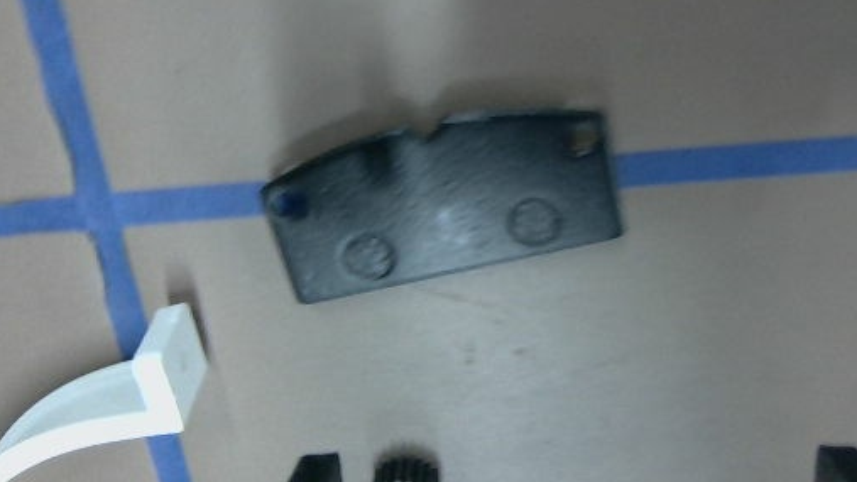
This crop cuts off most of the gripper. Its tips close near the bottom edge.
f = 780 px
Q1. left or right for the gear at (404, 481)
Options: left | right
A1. left

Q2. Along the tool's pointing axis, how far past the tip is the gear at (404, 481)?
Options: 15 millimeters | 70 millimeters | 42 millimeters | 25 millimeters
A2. 70 millimeters

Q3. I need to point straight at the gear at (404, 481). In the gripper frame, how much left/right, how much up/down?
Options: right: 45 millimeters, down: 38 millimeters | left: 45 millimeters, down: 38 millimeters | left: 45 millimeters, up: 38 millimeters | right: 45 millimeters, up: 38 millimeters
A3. left: 45 millimeters, down: 38 millimeters

